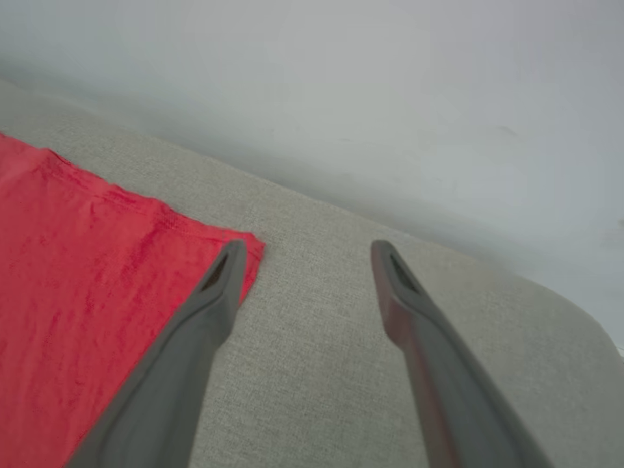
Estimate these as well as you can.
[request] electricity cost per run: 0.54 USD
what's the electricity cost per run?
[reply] 0.54 USD
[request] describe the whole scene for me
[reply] A piece of red fabric lies on a grey surface at the left of the view. Two dark gripper fingers reach in from the bottom, with nothing held between them. A plain pale wall is behind the surface.
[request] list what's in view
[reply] red cloth, grey surface, pale wall, two gripper fingers
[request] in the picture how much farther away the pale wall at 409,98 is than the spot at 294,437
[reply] 12.5 centimeters
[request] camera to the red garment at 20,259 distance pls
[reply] 24.2 centimeters
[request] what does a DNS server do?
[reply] It translates domain names into IP addresses so computers can find each other on a network.
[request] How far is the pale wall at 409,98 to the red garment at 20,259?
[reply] 39.4 centimeters
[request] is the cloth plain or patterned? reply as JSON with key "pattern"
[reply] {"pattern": "plain"}
